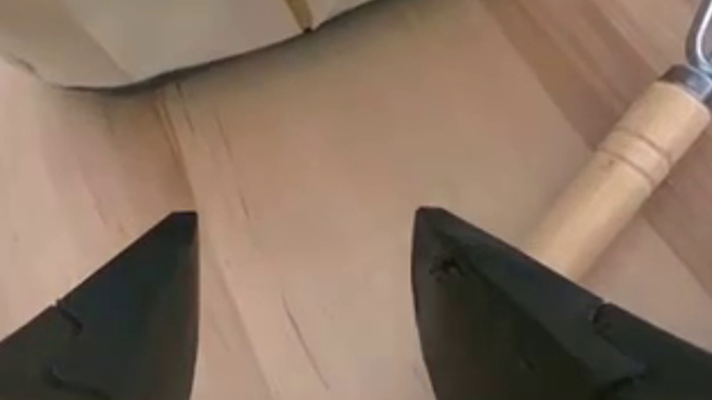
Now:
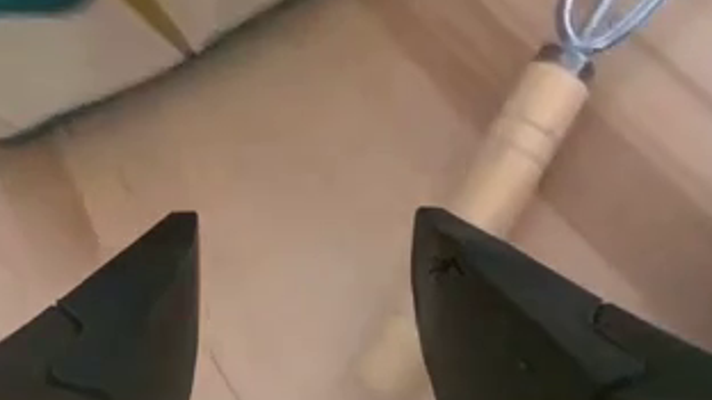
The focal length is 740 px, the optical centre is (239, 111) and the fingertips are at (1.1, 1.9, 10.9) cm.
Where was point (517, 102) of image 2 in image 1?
[636, 119]
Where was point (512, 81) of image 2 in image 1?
[631, 97]
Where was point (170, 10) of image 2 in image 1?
out of view
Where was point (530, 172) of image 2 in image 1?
[639, 191]
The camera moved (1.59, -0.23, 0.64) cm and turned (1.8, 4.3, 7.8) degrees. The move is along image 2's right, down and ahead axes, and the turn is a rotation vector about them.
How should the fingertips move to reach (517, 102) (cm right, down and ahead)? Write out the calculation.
Match in image 1: (636, 119)
Lens distortion: small
With the camera's turn undone = (636, 119) rotated by (-1.8, -4.3, -7.8) degrees = (566, 93)
Disparity in x = 566 - 517 = 49 px
Pixels from centre = 566 - 239 = 327 px
Depth = (focal length · move right - pixels from centre · move ahead) / disparity = (740 · 1.59 - 327 · 0.64) / 49 = (1176.6 - 209.28) / 49 = 967.32 / 49 = 19.7 cm
Right of the camera = (x - centre x) · depth / focal length = (517 - 239) · 19.7 / 740 = 7.4 cm
Down from the camera = (y - centre y) · depth / focal length = (102 - 111) · 19.7 / 740 = -0.2 cm
From the fingertips = (right, down, depth) - fingertips = (7.4, -0.2, 19.7) - (1.1, 1.9, 10.9) = (6.3, -2.1, 8.8) cm
Between the fingers? no
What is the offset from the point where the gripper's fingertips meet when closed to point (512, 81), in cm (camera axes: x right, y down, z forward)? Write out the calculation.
Match in image 1: (631, 97)
Lens distortion: small
With the camera's turn undone = (631, 97) rotated by (-1.8, -4.3, -7.8) degrees = (559, 73)
Disparity in x = 559 - 512 = 47 px
Pixels from centre = 559 - 239 = 320 px
Depth = (focal length · move right - pixels from centre · move ahead) / disparity = (740 · 1.59 - 320 · 0.64) / 47 = (1176.6 - 204.8) / 47 = 971.8 / 47 = 20.7 cm
Right of the camera = (x - centre x) · depth / focal length = (512 - 239) · 20.7 / 740 = 7.6 cm
Down from the camera = (y - centre y) · depth / focal length = (81 - 111) · 20.7 / 740 = -0.8 cm
From the fingertips = (right, down, depth) - fingertips = (7.6, -0.8, 20.7) - (1.1, 1.9, 10.9) = (6.5, -2.7, 9.8) cm
Between the fingers? no
